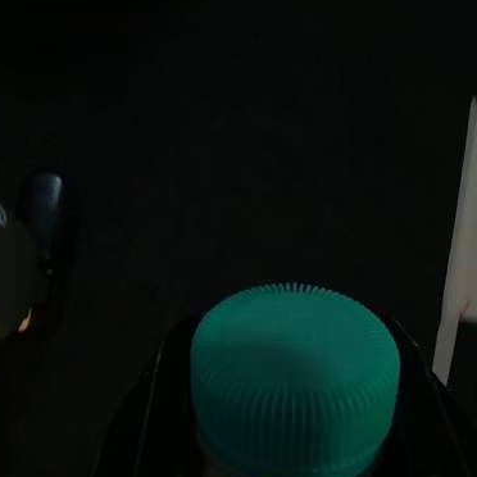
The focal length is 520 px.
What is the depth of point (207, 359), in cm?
6.8
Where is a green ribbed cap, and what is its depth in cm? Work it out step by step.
Pixel: (295, 366)
Edge pixels: (192, 387), (396, 387)
Apparent span = 396 - 192 = 204 px
True span ~ 2.6 cm
Distance from the camera = focal length * true span / apparent span = 520 * 2.6 / 204 = 6.6 cm
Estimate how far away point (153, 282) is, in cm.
61.3
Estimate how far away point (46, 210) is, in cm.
57.6
